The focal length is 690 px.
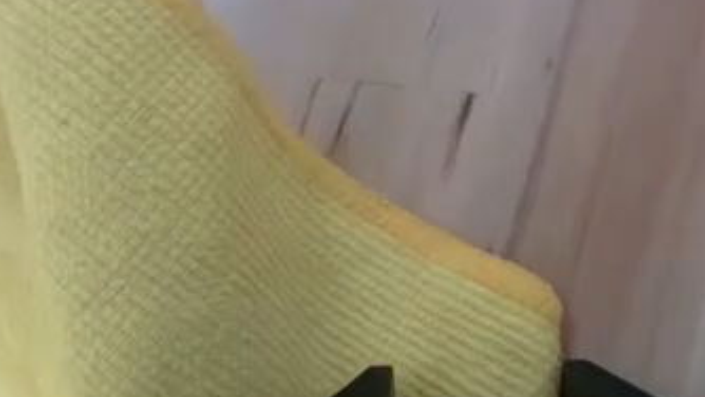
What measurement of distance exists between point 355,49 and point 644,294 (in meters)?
0.08

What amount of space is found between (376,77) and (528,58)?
31 millimetres

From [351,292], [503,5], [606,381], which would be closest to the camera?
[606,381]

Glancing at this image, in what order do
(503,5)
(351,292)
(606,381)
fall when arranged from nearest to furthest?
(606,381) → (351,292) → (503,5)

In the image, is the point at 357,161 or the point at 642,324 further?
the point at 357,161

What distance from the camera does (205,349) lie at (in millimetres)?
108

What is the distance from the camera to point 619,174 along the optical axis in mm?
111

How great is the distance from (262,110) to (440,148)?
0.115 feet

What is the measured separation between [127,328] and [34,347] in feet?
0.18

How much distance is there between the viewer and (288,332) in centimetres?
11.2

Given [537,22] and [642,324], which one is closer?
[642,324]

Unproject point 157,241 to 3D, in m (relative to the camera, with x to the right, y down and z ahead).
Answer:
(-0.029, 0.007, 0.105)

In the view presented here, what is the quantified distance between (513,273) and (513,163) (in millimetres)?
22

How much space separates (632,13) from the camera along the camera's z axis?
0.12 m

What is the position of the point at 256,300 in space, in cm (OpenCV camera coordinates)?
(-1.5, 1.7, 11.0)

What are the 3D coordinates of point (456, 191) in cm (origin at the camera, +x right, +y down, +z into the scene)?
(1.9, -0.1, 12.4)

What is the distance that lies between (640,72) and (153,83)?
0.08 meters

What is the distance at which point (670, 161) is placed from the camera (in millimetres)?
107

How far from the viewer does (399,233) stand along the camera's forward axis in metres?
0.11

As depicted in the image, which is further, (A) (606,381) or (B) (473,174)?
(B) (473,174)

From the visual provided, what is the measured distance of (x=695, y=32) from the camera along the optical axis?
0.11 meters

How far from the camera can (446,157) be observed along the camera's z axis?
12.7cm

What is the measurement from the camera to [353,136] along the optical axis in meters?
0.14
